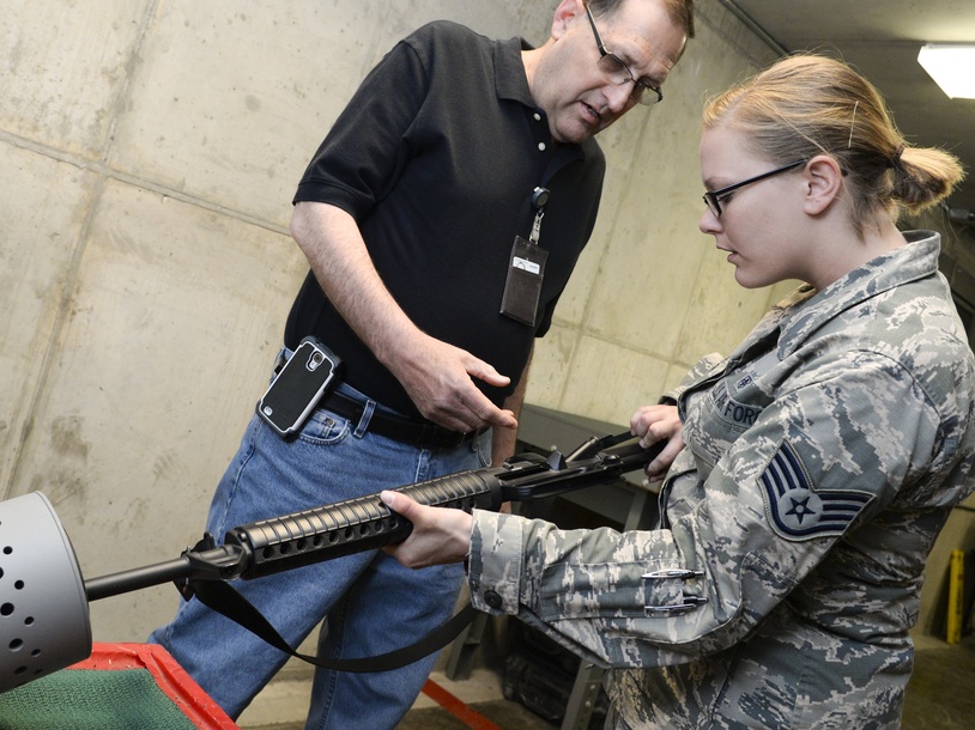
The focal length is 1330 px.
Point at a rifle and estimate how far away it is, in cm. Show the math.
Location: (377, 518)
Endpoints: (85, 595), (660, 446)
Span in the image = √((660 - 85)² + (595 - 446)²) = 594 px
Physical span ≈ 62.2 cm
Depth = focal length · physical span / span in the image = 1330 · 62.2 / 594 = 139.3 cm
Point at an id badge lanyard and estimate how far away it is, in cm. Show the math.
Location: (526, 268)
Endpoints: (518, 321), (541, 187)
Span in the image = √((541 - 518)² + (321 - 187)²) = 136 px
Physical span ≈ 18.3 cm
Depth = focal length · physical span / span in the image = 1330 · 18.3 / 136 = 179.0 cm
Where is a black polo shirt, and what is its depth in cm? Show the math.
Location: (447, 201)
Endpoints: (415, 413), (472, 32)
Span in the image = √((472 - 415)² + (413 - 32)²) = 385 px
Physical span ≈ 50.4 cm
Depth = focal length · physical span / span in the image = 1330 · 50.4 / 385 = 174.1 cm
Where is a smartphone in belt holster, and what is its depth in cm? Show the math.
Location: (298, 387)
Endpoints: (272, 429), (325, 345)
Span in the image = √((325 - 272)² + (429 - 345)²) = 99 px
Physical span ≈ 12.7 cm
Depth = focal length · physical span / span in the image = 1330 · 12.7 / 99 = 170.6 cm
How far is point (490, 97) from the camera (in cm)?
178.8
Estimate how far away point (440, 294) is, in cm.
173.3
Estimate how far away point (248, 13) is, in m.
2.36
